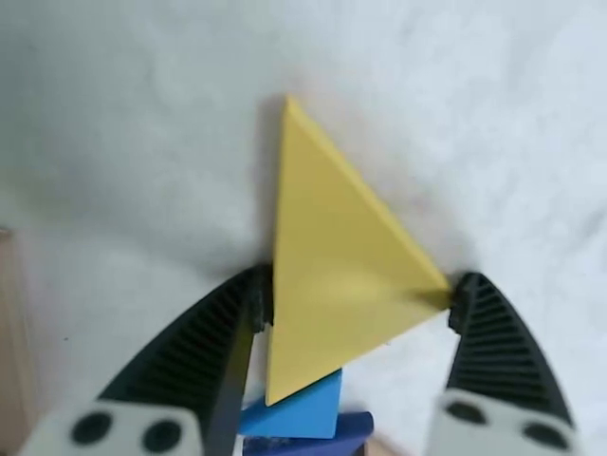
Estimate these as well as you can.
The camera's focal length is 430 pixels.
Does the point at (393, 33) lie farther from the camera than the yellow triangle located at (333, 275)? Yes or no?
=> no
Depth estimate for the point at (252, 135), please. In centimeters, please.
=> 10.0cm
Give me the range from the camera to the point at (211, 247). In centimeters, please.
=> 11.5cm
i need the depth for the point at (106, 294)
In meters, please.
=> 0.123m
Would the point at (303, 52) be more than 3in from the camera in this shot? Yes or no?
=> yes
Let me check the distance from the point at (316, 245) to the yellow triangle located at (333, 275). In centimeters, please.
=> 1.1cm
